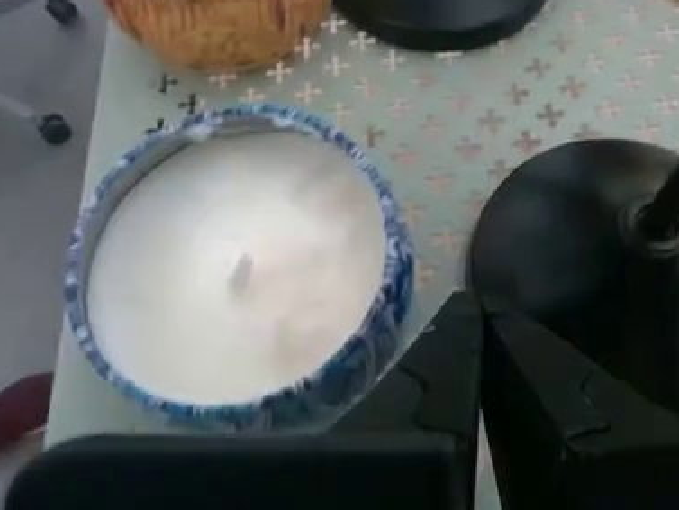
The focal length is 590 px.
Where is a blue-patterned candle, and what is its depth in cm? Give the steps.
Location: (240, 256)
Edge pixels: (69, 266), (411, 266)
Size in pixels = 411 − 69 = 342 px
Actual size ≈ 6.7 cm
Distance = focal length × actual size ÷ size in pixels = 590 × 6.7 ÷ 342 = 11.6 cm
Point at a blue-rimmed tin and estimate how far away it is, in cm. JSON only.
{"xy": [312, 400], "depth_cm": 10.3}
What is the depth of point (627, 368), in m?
0.117
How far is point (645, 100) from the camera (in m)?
0.157
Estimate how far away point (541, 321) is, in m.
0.121
